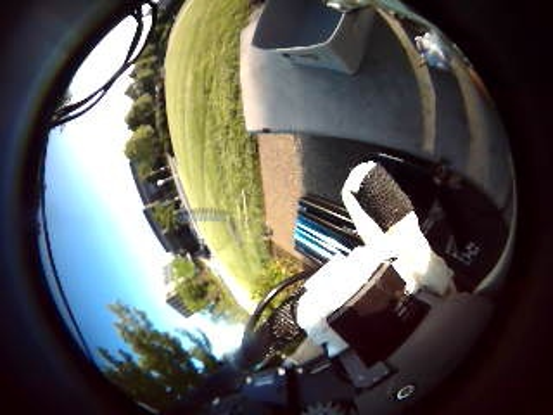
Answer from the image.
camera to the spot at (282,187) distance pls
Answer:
140.8 centimetres
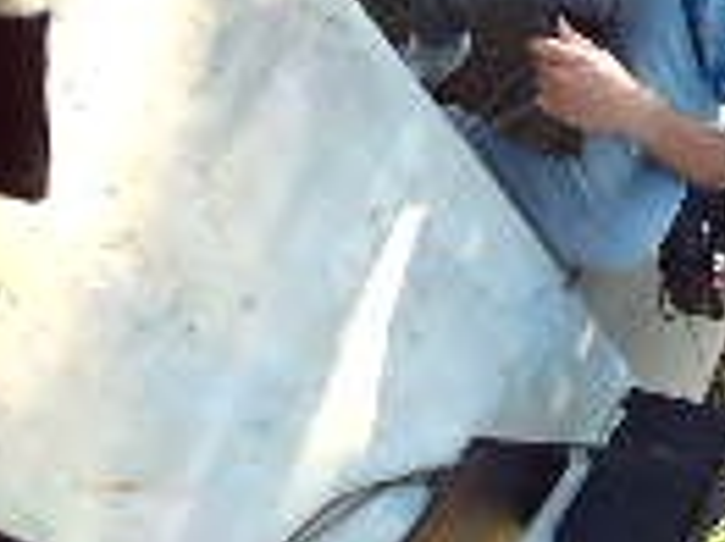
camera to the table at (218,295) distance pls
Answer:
34.0 centimetres
